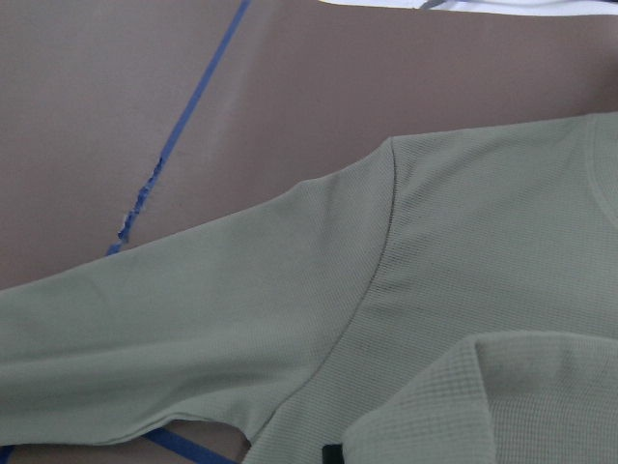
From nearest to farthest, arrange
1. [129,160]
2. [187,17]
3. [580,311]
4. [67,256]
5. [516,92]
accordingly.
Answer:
[580,311] < [516,92] < [67,256] < [129,160] < [187,17]

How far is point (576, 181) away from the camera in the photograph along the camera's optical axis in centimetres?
30.7

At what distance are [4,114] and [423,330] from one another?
48.0 centimetres

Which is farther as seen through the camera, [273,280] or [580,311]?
[273,280]

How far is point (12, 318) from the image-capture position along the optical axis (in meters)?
0.360

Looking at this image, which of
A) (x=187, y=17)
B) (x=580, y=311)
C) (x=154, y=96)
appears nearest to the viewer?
(x=580, y=311)

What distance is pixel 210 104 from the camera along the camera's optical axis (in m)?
0.415

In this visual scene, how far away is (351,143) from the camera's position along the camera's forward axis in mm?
362

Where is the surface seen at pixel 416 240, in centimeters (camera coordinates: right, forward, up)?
(7.5, 31.4, -0.7)

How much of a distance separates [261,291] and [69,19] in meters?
0.434

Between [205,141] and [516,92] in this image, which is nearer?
[516,92]

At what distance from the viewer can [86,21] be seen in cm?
51.6

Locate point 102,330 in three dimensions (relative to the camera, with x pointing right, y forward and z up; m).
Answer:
(-0.157, 0.338, -0.075)

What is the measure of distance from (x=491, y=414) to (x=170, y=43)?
44.4 centimetres

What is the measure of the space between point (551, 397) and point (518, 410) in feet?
0.059

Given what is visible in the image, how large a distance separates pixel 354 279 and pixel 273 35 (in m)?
0.265

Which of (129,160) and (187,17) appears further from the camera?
(187,17)

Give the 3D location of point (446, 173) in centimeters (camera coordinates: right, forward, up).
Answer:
(10.1, 33.1, 4.2)

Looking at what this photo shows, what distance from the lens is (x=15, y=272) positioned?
0.381 meters

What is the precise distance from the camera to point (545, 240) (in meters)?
0.294

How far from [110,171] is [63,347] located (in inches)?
6.22

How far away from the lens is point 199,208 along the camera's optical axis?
0.368m

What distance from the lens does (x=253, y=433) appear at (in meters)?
0.282
